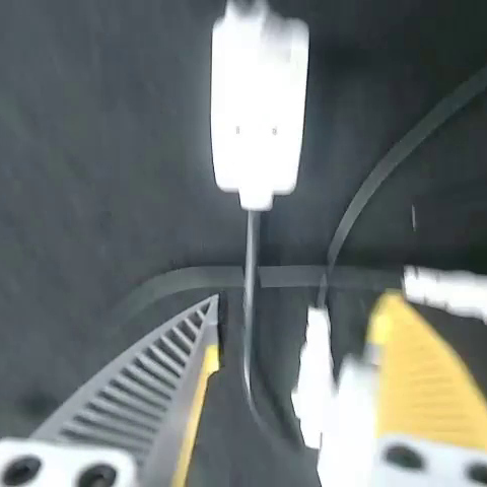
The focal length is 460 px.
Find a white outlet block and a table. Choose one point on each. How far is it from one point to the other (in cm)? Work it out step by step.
White outlet block: pixel (258, 100), depth ≈ 12.9 cm
Table: pixel (55, 152), depth ≈ 16.6 cm
Offset in the image plane ≈ 7.2 cm
Depth offset = 16.6 - 12.9 = 3.7 cm
Straight-line distance = √(offset in the image plane² + depth offset²) = √(7.2² + 3.7²) = 8.1 cm
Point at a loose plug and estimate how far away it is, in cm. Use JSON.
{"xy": [481, 299], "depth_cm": 16.2}
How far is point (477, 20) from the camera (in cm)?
14.4
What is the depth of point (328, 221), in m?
0.170
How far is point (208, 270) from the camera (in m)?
0.180
